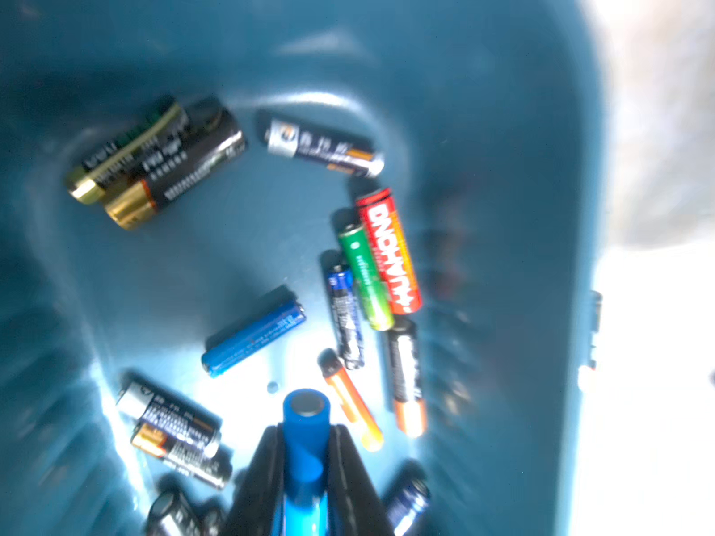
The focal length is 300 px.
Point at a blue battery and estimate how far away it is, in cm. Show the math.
Location: (286, 317)
Endpoints: (204, 369), (301, 307)
Size in pixels = sqrt((301 - 204)^2 + (369 - 307)^2) = 115 px
Actual size ≈ 4.4 cm
Distance from the camera = focal length * actual size / size in pixels = 300 * 4.4 / 115 = 11.5 cm
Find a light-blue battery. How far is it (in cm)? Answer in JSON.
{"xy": [304, 406], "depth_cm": 8.5}
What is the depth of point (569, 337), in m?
0.07
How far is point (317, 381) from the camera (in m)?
0.14
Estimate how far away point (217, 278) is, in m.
0.12
